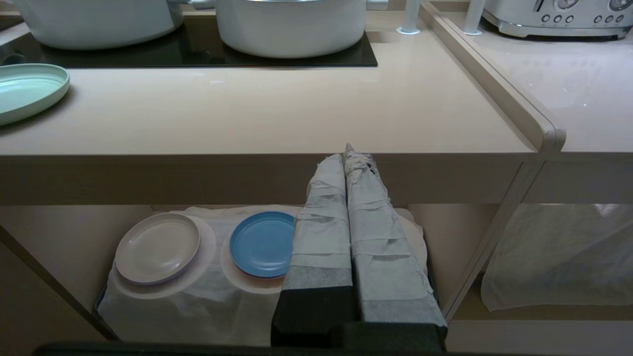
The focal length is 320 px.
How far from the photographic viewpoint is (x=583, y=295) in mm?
756

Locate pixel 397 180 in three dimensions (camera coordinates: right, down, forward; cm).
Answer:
(10.6, -0.1, 42.1)

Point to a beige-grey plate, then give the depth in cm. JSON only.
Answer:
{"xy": [158, 247], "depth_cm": 77.3}

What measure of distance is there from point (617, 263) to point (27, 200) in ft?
3.706

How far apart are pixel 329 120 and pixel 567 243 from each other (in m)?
0.617

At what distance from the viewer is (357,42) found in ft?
2.223

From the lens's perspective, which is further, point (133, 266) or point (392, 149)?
point (133, 266)

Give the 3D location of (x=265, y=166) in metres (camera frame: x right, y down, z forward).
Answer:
(-0.066, -0.019, 0.402)

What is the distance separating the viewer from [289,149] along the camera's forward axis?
1.302 ft

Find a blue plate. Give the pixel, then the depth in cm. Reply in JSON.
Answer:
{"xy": [261, 243], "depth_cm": 78.7}

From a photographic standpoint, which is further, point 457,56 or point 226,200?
point 457,56

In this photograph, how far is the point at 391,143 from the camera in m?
0.406

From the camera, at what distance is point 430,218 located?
777 millimetres

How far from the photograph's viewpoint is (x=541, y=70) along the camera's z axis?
1.926ft

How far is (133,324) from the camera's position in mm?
692

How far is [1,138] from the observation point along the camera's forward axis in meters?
0.419

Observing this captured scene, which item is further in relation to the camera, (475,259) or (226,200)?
(475,259)

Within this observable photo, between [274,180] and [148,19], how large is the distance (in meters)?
0.506

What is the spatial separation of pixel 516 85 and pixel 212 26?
65.3 centimetres
